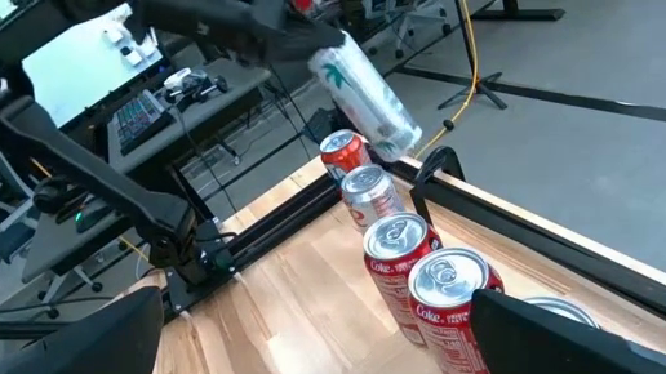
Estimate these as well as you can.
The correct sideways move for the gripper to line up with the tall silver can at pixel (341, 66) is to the right.
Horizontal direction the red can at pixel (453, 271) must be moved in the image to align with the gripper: left.
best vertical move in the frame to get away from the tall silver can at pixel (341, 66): down
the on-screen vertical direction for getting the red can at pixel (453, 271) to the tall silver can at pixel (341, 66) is up
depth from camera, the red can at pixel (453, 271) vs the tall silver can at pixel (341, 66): closer
